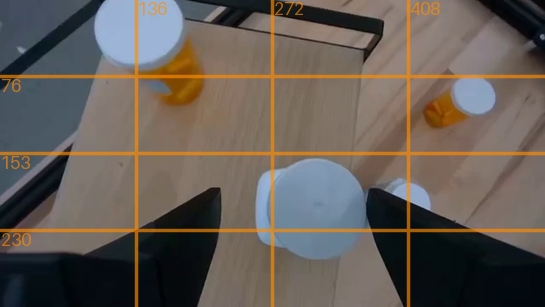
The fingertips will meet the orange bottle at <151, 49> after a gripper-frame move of 7.1 cm left, 5.8 cm up and 5.0 cm forward.
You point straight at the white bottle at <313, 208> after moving 0.5 cm right and 0.1 cm down.
